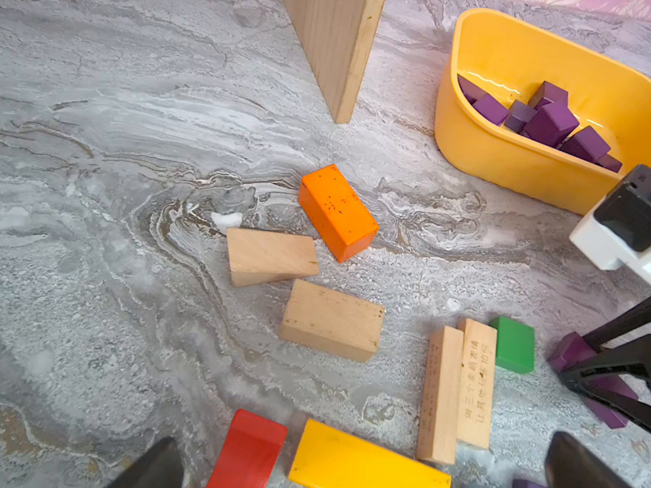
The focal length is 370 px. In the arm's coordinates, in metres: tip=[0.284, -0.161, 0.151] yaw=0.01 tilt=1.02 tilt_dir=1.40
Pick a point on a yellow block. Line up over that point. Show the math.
Yellow block: at (342, 466)
Where the gripper would land: (300, 460)
Error right in the image ~ 0.023 m
Error up in the image ~ -0.002 m
Image right, in the arm's axes = (cos(yaw), sin(yaw)) = (cos(0.01), sin(0.01)) = (1.000, 0.010)
Image up, in the arm's axes = (-sin(yaw), cos(yaw)) = (-0.010, 1.000)
Move = error right * image right + error up * image up = 0.023 * (1.000, 0.010) + (-0.002) * (-0.010, 1.000) = (0.023, -0.002) m
Goal = tip + move = (0.284, -0.161) + (0.023, -0.002) = (0.307, -0.163) m
Distance to move = sqrt(0.023**2 + (-0.002)**2) = 0.023 m
Lined up before the move (within 0.02 m)? 0.023 >= 0.02, so no
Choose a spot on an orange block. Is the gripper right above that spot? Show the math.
Orange block: at (345, 224)
Where the gripper would land: (300, 460)
Error right in the image ~ 0.017 m
Error up in the image ~ 0.134 m
Image right, in the arm's axes = (cos(yaw), sin(yaw)) = (cos(0.01), sin(0.01)) = (1.000, 0.010)
Image up, in the arm's axes = (-sin(yaw), cos(yaw)) = (-0.010, 1.000)
Move = error right * image right + error up * image up = 0.017 * (1.000, 0.010) + 0.134 * (-0.010, 1.000) = (0.016, 0.134) m
Goal = tip + move = (0.284, -0.161) + (0.016, 0.134) = (0.300, -0.027) m
Distance to move = sqrt(0.016**2 + 0.134**2) = 0.135 m
Lined up (within 0.02 m)? 0.135 >= 0.02, so no
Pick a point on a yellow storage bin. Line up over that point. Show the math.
Yellow storage bin: at (508, 54)
Where the gripper would land: (300, 460)
Error right in the image ~ 0.184 m
Error up in the image ~ 0.353 m
Image right, in the arm's axes = (cos(yaw), sin(yaw)) = (cos(0.01), sin(0.01)) = (1.000, 0.010)
Image up, in the arm's axes = (-sin(yaw), cos(yaw)) = (-0.010, 1.000)
Move = error right * image right + error up * image up = 0.184 * (1.000, 0.010) + 0.353 * (-0.010, 1.000) = (0.180, 0.355) m
Goal = tip + move = (0.284, -0.161) + (0.180, 0.355) = (0.464, 0.194) m
Distance to move = sqrt(0.180**2 + 0.355**2) = 0.398 m
Lined up before the move (within 0.02 m)? 0.398 >= 0.02, so no
